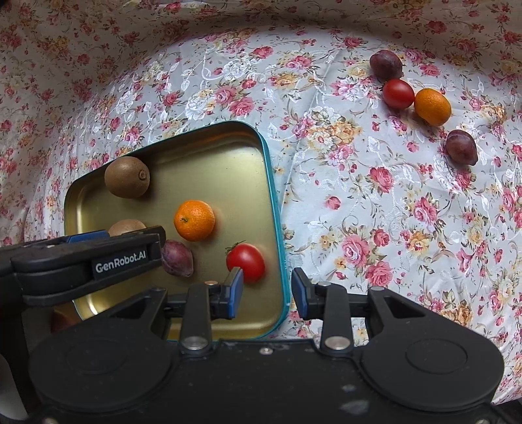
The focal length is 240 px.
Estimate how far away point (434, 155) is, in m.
0.212
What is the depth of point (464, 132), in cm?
18.4
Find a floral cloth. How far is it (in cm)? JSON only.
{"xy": [98, 80], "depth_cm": 35.0}
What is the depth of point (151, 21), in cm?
26.9
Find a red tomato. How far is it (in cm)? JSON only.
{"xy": [397, 93], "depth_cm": 20.5}
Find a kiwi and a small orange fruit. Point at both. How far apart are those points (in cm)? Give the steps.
Kiwi: at (127, 177), depth ≈ 23.6 cm
Small orange fruit: at (194, 219), depth ≈ 22.7 cm
Difference in the image plane ≈ 9.7 cm
Depth difference = 23.6 - 22.7 = 0.9 cm
Distance = √(difference in the image plane² + depth difference²) = √(9.7² + 0.9²) = 9.7 cm
